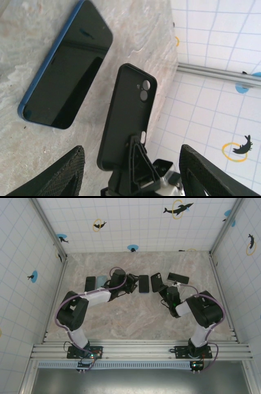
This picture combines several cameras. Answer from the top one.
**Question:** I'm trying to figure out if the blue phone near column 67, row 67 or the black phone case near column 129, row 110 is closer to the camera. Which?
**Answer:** The blue phone is nearer the lens.

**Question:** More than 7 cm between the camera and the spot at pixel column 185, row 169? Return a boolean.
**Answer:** True

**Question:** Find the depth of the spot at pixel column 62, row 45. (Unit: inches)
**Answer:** I'd say 6.5 in.

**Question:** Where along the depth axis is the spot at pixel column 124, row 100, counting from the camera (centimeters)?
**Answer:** That's 22.6 cm.

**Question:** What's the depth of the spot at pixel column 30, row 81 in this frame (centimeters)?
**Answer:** About 15.4 cm.

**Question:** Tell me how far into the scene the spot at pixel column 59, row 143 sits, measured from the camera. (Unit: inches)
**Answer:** Depth: 8.2 in.

